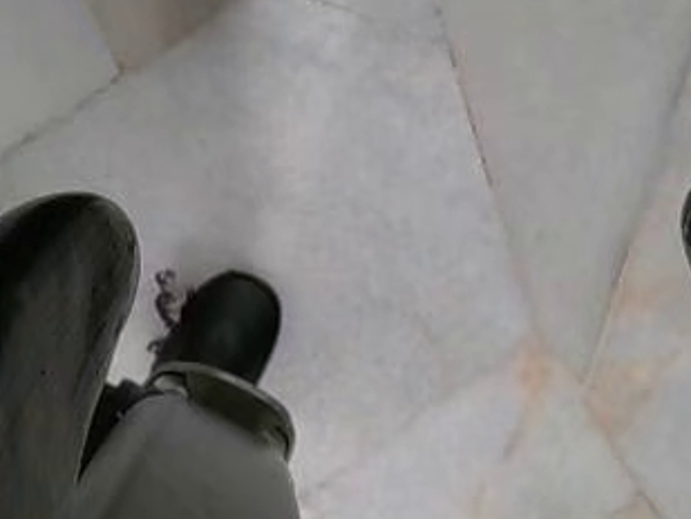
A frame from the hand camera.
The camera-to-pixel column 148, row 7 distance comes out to 0.600 m.
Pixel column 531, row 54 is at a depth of 0.638 m.
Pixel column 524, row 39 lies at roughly 0.636 m from the camera.
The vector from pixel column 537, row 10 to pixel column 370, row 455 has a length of 0.336 m.
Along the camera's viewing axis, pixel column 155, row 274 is 0.627 m out.
